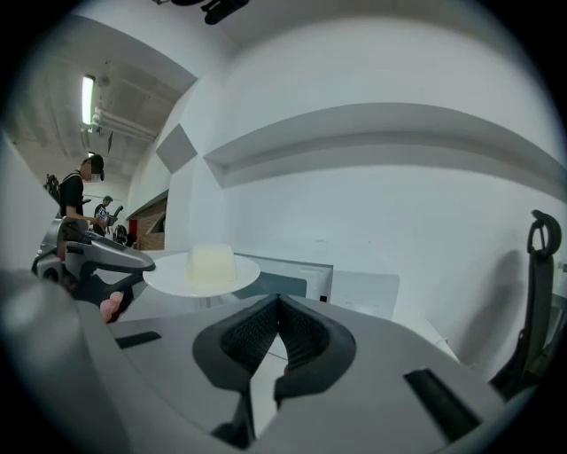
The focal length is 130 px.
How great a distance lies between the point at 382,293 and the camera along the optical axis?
0.479 ft

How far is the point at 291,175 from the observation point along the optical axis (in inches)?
22.10

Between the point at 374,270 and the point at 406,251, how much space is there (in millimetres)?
131

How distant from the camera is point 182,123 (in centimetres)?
49.1

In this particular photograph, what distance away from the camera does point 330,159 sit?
1.603ft

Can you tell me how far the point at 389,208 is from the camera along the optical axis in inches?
15.40

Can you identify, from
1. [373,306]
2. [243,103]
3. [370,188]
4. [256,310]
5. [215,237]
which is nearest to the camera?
[256,310]

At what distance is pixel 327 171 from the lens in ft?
1.62

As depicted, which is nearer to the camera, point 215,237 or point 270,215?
point 270,215

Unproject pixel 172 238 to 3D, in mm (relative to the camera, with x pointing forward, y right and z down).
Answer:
(681, -677, 73)

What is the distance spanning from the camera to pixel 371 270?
1.335 ft

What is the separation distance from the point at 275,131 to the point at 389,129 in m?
0.46

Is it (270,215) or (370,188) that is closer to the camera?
(370,188)

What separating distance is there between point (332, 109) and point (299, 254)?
0.54 metres

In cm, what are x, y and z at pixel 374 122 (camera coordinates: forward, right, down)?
(36.1, 33.4, -37.8)

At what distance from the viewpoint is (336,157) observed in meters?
0.48

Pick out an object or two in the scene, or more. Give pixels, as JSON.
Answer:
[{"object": "plate", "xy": [167, 277]}]

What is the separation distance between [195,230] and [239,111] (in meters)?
0.63
